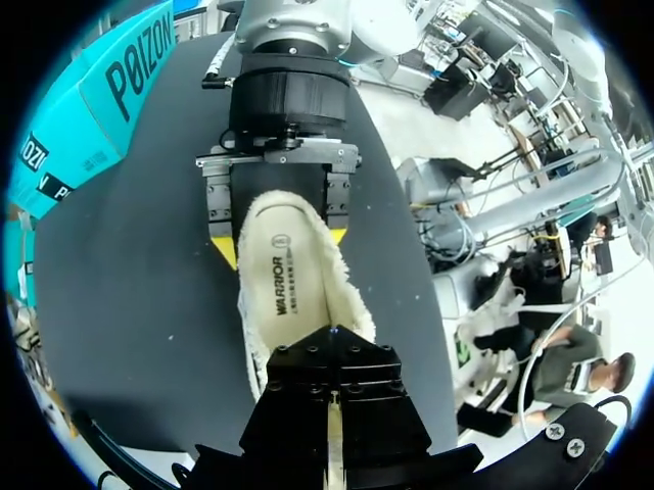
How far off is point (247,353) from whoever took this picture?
Approximately 17.9cm

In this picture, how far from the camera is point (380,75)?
Approximately 139.8cm

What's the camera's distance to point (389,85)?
Approximately 141.3cm

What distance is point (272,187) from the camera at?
Approximately 22.5cm

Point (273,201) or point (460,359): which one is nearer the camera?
Point (273,201)

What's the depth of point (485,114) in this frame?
Approximately 228.0cm

